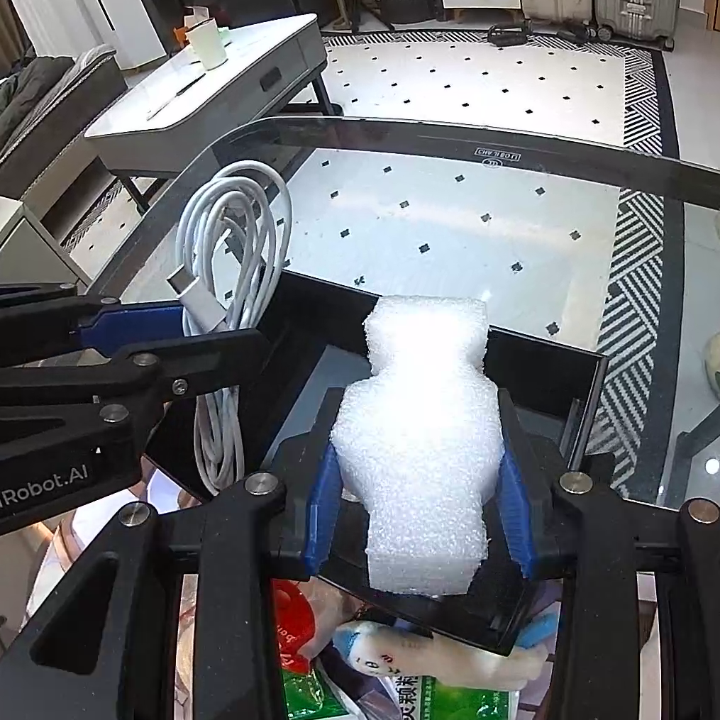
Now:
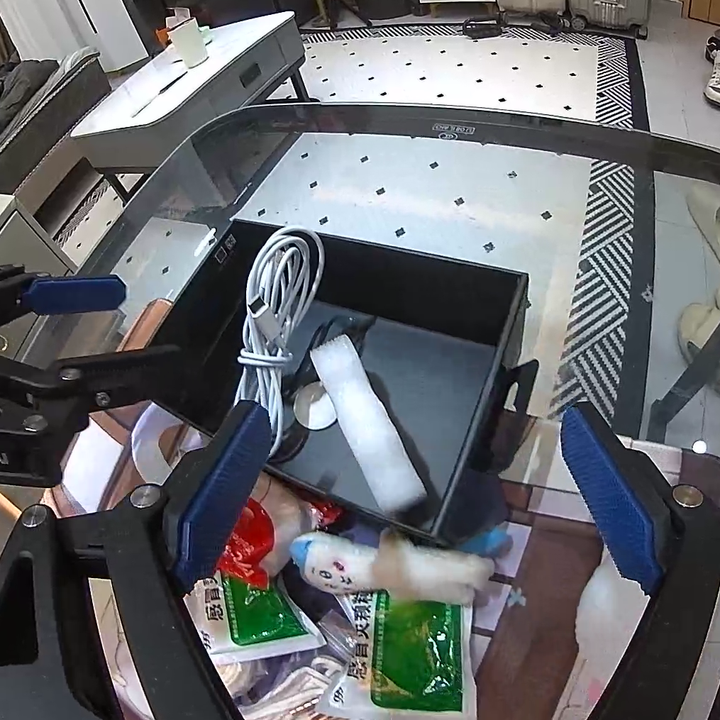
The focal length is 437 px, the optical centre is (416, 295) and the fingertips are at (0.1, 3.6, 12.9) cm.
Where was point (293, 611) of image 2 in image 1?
[333, 692]
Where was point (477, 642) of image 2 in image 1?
[523, 716]
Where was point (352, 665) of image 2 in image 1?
out of view
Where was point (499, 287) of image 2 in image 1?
[574, 369]
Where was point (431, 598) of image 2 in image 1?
[487, 685]
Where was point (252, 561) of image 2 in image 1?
[292, 650]
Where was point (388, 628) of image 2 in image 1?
[435, 708]
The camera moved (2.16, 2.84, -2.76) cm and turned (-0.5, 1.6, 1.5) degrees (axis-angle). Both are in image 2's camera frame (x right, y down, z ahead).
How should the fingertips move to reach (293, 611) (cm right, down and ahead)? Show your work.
In image 1: (333, 692)
Lens distortion: too large to triangulate
Depth by eye ≈ 15.9 cm
Right of the camera ≈ -5.8 cm
Down from the camera ≈ 14.9 cm
Offset = (right, down, depth) − fingertips = (-5.8, 14.9, 15.9) − (0.1, 3.6, 12.9) = (-5.9, 11.3, 3.0) cm
Between the fingers? no
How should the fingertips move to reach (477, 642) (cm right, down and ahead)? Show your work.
In image 1: (523, 716)
Lens distortion: too large to triangulate
Depth by eye ≈ 15.4 cm
Right of the camera ≈ 2.8 cm
Down from the camera ≈ 16.2 cm
Offset = (right, down, depth) − fingertips = (2.8, 16.2, 15.4) − (0.1, 3.6, 12.9) = (2.7, 12.6, 2.5) cm
Between the fingers? no
